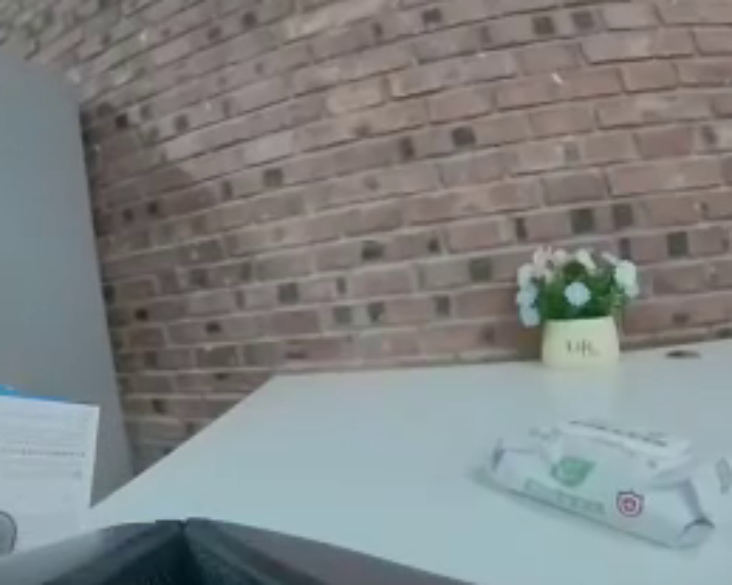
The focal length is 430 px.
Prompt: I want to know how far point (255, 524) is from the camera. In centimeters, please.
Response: 33.2 cm

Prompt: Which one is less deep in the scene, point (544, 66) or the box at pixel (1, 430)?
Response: the box at pixel (1, 430)

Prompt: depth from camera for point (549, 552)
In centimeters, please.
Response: 28.5 cm

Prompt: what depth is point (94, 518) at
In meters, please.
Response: 0.312 m

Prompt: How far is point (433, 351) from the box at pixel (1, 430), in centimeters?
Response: 76.2 cm

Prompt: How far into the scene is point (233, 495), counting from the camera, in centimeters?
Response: 37.8 cm

